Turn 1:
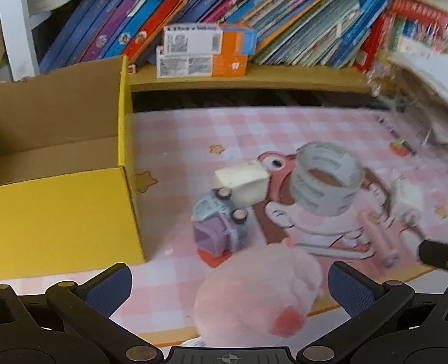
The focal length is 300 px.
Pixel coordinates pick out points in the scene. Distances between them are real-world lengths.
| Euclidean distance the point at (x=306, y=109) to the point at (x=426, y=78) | 21.6 cm |
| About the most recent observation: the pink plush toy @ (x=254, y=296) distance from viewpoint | 17.2 cm |
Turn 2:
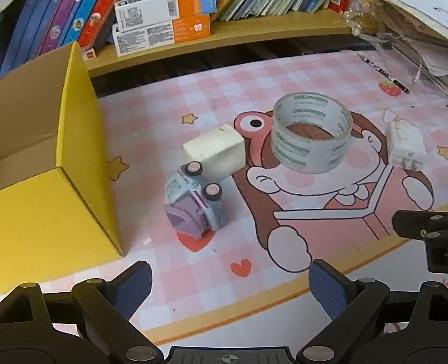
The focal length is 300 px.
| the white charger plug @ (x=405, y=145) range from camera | 28.1 cm |
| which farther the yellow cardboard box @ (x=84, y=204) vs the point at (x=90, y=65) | the point at (x=90, y=65) |
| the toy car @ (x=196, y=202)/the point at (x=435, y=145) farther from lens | the point at (x=435, y=145) |
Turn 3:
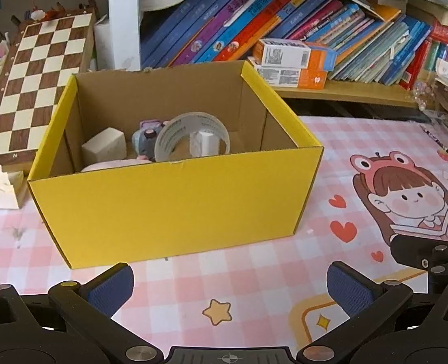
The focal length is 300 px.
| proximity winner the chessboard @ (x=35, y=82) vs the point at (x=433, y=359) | the point at (x=433, y=359) |
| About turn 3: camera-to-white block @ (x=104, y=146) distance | 34.8 cm |
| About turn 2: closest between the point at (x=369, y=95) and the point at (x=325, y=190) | the point at (x=325, y=190) |
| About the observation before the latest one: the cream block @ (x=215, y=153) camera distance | 26.6 cm |
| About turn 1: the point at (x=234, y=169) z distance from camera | 30.7 cm |
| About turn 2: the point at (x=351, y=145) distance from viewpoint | 31.9 cm |
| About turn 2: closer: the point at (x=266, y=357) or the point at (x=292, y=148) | the point at (x=266, y=357) |
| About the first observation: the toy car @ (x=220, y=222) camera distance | 26.4 cm |
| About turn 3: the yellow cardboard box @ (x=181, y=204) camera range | 23.9 cm |
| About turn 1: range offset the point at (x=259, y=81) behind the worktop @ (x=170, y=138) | 7.2 cm |
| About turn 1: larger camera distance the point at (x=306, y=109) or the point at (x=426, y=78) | the point at (x=306, y=109) |
